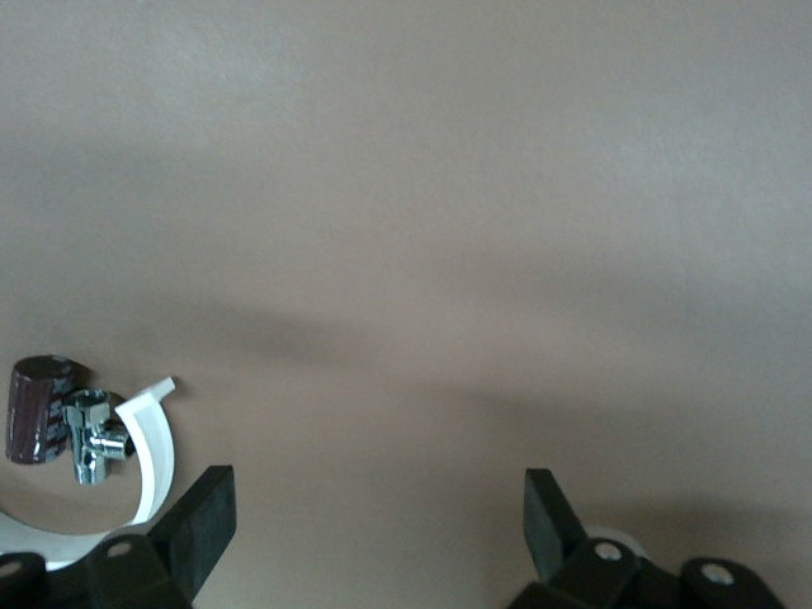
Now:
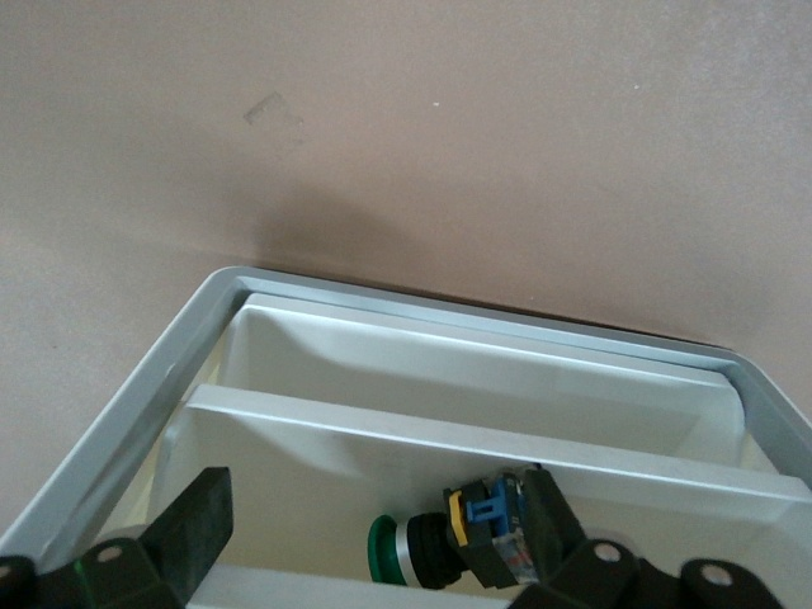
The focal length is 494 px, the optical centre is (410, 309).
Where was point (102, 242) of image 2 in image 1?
out of view
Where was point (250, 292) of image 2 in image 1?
out of view
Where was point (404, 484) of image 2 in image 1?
out of view
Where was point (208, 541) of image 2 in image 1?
on the gripper
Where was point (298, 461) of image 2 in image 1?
out of view
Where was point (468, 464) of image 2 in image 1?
out of view
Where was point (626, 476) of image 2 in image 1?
out of view
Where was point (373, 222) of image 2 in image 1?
out of view
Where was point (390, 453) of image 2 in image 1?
out of view
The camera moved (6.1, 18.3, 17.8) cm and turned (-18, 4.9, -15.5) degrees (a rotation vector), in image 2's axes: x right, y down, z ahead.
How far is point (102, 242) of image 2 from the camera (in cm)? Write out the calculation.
In image 1: out of view, so can't triangulate
Depth by eye ≈ 25.4 cm
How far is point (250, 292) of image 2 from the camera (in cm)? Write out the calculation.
In image 1: out of view, so can't triangulate
Depth by eye ≈ 24.0 cm
